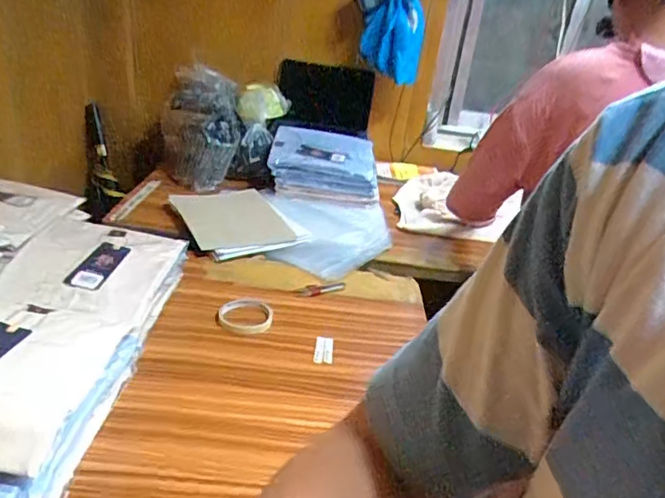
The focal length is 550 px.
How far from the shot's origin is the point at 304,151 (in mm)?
1342

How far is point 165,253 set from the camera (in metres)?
0.875

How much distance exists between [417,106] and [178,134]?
0.677 meters

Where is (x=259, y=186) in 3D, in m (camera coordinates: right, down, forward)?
(-0.172, -0.150, 1.305)

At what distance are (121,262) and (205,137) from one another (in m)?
0.523

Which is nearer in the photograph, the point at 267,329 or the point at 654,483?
the point at 654,483

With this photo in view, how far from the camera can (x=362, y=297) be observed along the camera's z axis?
3.286 feet

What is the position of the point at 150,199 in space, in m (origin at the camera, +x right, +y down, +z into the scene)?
(-0.393, -0.108, 1.189)

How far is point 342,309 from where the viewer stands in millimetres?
950

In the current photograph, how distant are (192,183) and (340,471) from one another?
118.1 cm

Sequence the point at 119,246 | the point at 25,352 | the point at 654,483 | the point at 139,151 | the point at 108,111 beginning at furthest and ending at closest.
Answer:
the point at 139,151, the point at 108,111, the point at 119,246, the point at 25,352, the point at 654,483

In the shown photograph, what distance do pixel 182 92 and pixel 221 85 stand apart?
0.101 metres

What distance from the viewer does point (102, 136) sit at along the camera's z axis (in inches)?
53.57

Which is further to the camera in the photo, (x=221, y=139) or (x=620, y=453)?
(x=221, y=139)

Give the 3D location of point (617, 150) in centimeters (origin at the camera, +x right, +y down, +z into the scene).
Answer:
(12.9, -4.5, 25.0)

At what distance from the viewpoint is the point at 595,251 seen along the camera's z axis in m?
0.247

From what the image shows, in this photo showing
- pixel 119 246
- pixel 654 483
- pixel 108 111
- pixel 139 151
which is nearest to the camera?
pixel 654 483

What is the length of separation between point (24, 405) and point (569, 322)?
0.520m

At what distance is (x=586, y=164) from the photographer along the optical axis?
26.1cm

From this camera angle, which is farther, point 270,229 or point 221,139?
point 270,229

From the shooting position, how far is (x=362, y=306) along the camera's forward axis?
3.188ft

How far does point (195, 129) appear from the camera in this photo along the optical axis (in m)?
1.298

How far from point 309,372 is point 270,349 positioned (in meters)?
0.075
